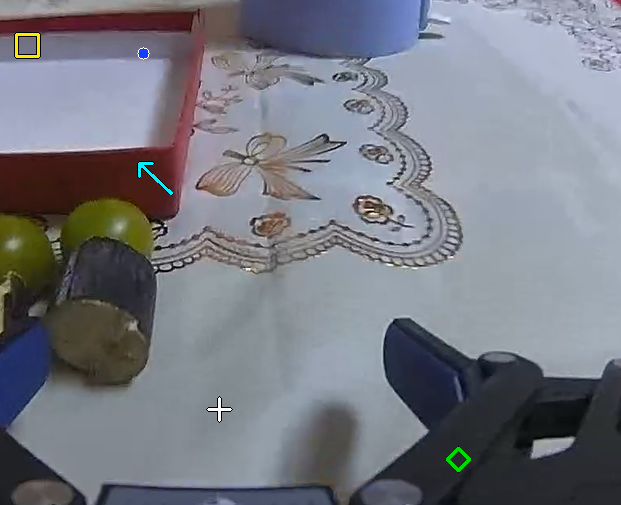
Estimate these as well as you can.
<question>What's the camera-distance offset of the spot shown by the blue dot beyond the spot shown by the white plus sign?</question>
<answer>20.7 centimeters</answer>
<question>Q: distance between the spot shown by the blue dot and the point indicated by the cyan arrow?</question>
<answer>18.8 centimeters</answer>
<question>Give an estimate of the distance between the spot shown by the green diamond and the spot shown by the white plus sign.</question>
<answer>11.9 centimeters</answer>
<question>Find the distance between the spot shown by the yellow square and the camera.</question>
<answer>37.0 centimeters</answer>
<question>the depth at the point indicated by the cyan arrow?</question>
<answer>23.1 centimeters</answer>
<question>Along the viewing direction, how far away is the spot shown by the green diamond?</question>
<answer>6.9 centimeters</answer>
